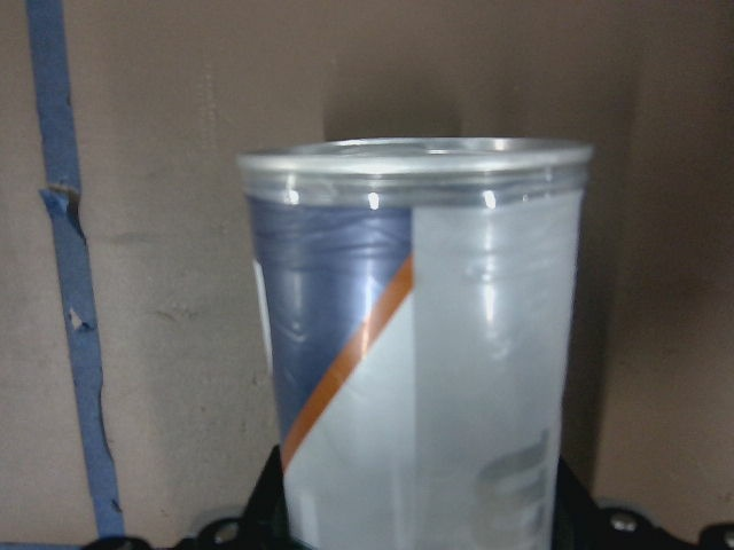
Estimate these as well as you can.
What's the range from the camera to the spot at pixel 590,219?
Approximately 15.9 cm

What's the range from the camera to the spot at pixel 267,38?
Approximately 14.5 cm

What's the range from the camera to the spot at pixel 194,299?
Approximately 16.6 cm

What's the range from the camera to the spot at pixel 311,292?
Approximately 12.6 cm

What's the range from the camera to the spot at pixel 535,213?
Approximately 13.1 cm

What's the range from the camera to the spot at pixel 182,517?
Approximately 18.8 cm

